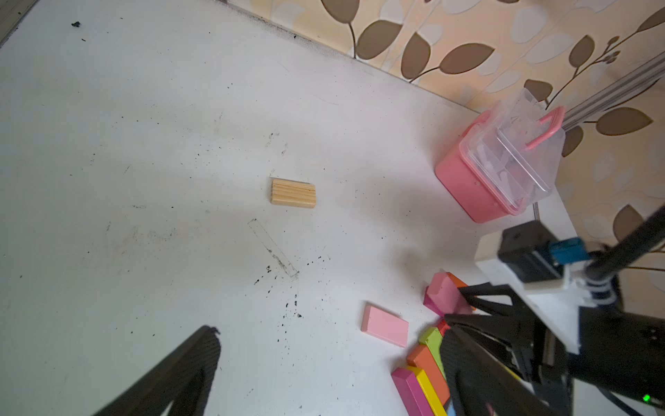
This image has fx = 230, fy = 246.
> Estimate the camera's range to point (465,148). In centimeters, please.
about 40.8 centimeters
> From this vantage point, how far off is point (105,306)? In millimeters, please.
about 211 millimeters
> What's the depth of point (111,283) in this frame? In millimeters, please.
about 218 millimeters
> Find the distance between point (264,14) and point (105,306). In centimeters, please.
about 51.3 centimeters
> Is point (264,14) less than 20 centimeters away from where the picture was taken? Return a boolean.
false
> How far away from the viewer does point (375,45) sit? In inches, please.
about 20.6 inches
